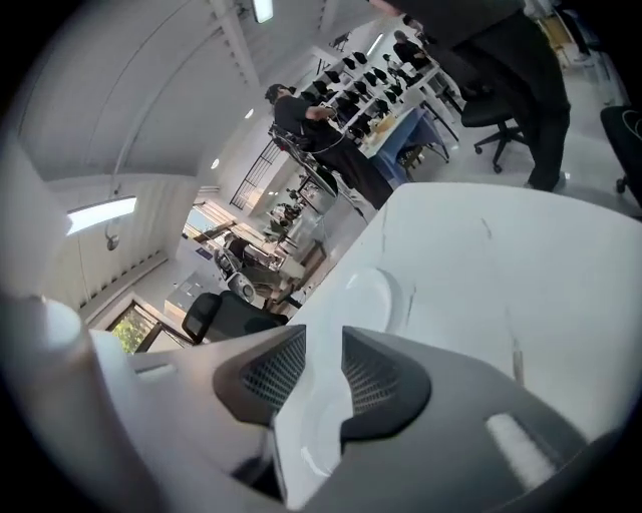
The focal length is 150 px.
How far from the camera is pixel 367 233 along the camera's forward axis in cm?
31.8

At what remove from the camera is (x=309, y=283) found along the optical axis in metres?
2.355

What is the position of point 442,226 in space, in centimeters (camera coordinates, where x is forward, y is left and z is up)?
(16.9, -15.6, 3.4)

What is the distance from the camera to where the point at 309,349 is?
0.254 meters

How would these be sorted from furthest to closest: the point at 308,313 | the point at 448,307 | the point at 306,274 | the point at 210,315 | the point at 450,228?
the point at 306,274
the point at 210,315
the point at 308,313
the point at 450,228
the point at 448,307

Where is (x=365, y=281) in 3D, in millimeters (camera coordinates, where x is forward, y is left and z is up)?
(241, -67, -46)

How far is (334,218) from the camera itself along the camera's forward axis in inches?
112.16

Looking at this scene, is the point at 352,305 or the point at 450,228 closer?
the point at 450,228

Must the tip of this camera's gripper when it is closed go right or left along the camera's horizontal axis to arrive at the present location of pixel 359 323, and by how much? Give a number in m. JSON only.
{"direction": "right", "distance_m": 0.057}

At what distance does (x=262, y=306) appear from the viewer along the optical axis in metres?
2.981

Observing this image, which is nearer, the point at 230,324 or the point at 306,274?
the point at 230,324

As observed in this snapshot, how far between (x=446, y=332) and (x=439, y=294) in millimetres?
40

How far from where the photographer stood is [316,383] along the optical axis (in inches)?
7.36

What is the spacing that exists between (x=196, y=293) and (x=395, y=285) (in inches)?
121.59

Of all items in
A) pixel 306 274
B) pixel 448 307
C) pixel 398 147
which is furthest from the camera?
pixel 306 274

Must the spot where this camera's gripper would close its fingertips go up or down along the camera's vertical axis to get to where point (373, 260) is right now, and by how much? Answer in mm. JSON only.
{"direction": "up", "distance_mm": 40}

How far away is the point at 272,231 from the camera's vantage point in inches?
119.06

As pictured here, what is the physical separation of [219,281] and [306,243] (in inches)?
77.77

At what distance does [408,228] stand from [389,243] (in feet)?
0.131

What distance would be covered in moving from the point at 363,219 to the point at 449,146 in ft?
4.833

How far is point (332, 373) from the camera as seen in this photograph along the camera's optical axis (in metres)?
0.178

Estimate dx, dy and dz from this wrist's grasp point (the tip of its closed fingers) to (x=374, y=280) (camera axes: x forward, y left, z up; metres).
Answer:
(0.119, -0.084, 0.011)

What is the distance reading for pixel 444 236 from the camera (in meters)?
0.160

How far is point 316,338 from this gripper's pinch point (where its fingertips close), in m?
0.185

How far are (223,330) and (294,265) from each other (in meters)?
1.715

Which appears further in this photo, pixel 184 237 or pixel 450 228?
pixel 184 237

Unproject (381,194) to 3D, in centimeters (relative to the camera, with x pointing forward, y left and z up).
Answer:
(120.8, -49.0, 49.6)
